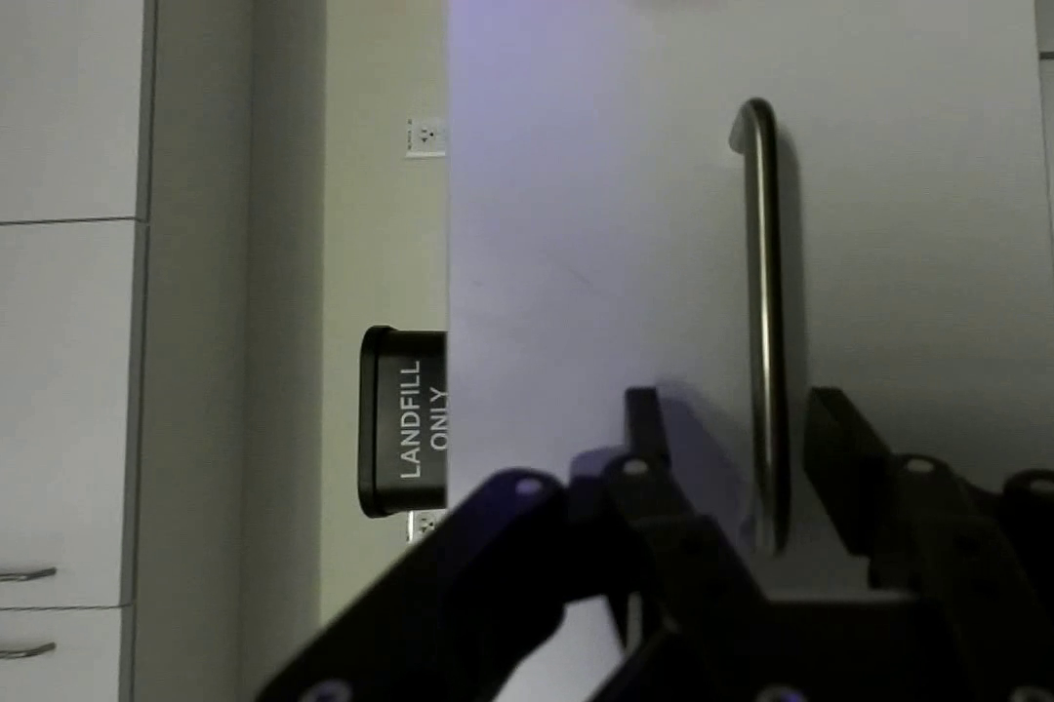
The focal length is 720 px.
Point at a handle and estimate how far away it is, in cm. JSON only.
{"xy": [751, 139], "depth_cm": 16.8}
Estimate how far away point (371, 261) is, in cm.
110.1
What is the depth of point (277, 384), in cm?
108.9
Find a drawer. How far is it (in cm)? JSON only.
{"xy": [53, 320], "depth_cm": 80.3}
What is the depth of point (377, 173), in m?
1.112
